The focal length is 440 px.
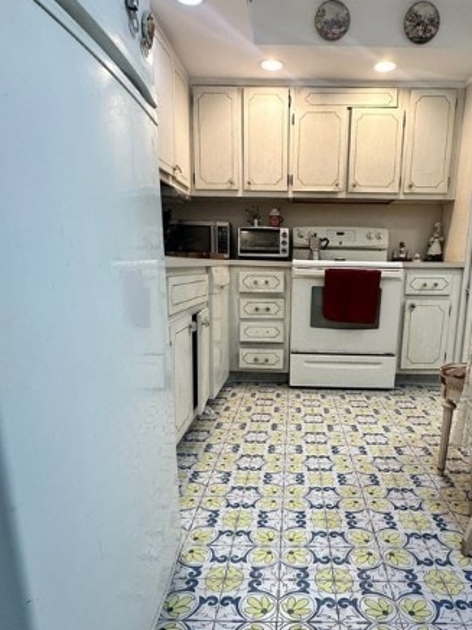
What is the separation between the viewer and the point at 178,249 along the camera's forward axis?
3.49 metres

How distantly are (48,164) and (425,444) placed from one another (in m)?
2.04

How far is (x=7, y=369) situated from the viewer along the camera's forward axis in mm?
552

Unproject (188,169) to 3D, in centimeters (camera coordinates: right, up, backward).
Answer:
(-31, 101, -340)

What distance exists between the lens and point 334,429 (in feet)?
7.52

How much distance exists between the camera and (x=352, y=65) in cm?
303

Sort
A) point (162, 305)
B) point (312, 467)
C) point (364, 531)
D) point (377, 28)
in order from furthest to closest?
point (377, 28)
point (312, 467)
point (364, 531)
point (162, 305)

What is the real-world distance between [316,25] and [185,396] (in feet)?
7.89

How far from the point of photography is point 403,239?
354 cm

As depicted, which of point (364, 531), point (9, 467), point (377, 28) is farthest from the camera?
point (377, 28)

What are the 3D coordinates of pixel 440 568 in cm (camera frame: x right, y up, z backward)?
(62, -77, -116)

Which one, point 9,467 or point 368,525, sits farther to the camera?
point 368,525

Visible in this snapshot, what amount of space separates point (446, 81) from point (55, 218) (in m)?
3.36

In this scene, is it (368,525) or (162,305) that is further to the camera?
(368,525)

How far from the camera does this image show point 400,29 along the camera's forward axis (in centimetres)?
281

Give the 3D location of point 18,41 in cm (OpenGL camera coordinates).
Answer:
(-25, 32, -61)

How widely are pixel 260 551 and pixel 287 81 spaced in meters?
3.12

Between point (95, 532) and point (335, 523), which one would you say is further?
point (335, 523)

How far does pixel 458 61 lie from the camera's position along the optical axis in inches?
112

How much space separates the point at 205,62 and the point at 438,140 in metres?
1.68

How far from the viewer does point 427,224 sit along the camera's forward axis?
3511 mm

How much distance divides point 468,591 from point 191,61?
3.28m

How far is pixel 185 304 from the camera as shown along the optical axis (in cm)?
197
